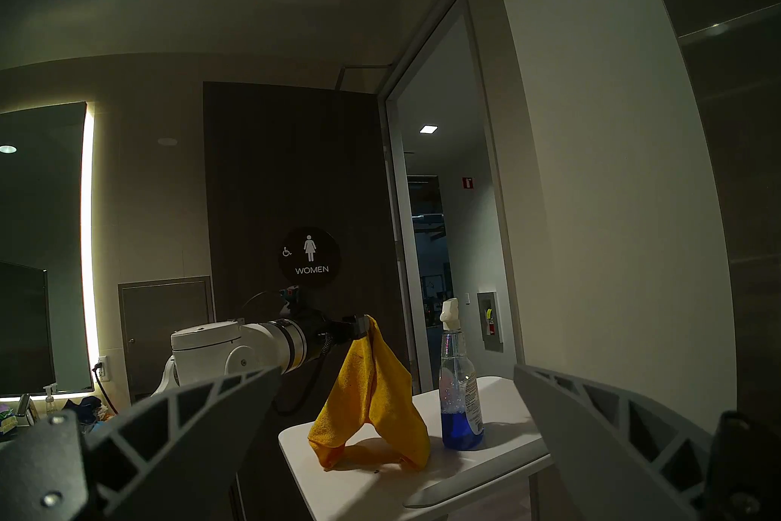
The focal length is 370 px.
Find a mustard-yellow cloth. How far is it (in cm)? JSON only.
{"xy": [372, 387], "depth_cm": 59.5}
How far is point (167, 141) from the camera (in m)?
1.70
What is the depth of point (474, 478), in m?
0.53
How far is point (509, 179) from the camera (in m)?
1.09
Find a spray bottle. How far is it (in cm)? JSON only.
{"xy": [463, 429], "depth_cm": 64.7}
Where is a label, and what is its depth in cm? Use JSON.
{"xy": [469, 387], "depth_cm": 66.5}
